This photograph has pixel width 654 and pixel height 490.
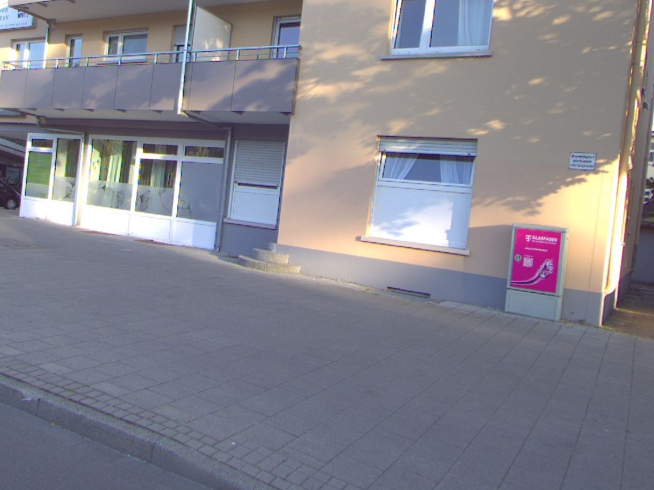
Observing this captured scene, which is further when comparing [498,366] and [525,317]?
[525,317]

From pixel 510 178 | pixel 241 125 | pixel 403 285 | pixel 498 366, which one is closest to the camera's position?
pixel 498 366

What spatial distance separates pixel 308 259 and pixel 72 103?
7.57 meters

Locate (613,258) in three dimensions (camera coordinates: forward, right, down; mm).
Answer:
(10127, 4337, 172)

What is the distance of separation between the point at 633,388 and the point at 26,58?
1827 centimetres

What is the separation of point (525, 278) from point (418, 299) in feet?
5.61

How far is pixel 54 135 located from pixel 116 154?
7.69 feet

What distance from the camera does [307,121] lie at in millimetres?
11904

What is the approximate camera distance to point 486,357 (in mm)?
6978

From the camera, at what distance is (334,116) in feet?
38.2

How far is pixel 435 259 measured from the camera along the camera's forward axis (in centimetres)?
1081

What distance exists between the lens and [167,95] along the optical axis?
43.5 feet

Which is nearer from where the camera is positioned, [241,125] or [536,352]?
[536,352]

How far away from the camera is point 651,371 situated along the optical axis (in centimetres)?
734

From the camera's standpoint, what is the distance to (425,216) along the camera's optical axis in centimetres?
1105

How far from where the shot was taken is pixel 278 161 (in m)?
13.9

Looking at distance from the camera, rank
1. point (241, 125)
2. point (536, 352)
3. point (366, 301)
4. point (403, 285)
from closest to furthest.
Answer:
point (536, 352), point (366, 301), point (403, 285), point (241, 125)

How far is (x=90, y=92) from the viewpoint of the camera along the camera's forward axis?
47.2ft

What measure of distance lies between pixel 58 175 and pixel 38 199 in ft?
3.26

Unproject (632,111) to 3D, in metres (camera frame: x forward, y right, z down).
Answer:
(10.06, 4.62, -1.99)

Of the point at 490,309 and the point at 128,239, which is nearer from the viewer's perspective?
the point at 490,309

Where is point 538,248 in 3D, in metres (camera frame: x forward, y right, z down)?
(9.74, 3.12, 0.04)

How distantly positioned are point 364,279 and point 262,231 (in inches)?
139
